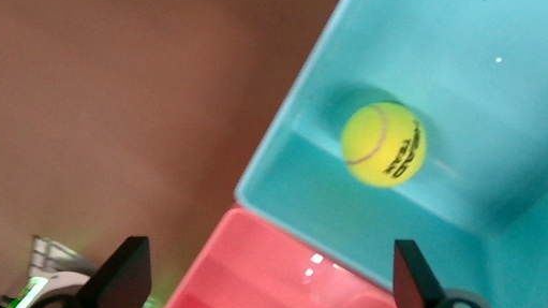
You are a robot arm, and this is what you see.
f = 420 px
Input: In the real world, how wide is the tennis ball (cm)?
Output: 6.4 centimeters.
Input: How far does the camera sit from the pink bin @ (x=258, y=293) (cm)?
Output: 52.0 centimeters.
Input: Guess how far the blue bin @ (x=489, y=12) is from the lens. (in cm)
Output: 30.0 centimeters.
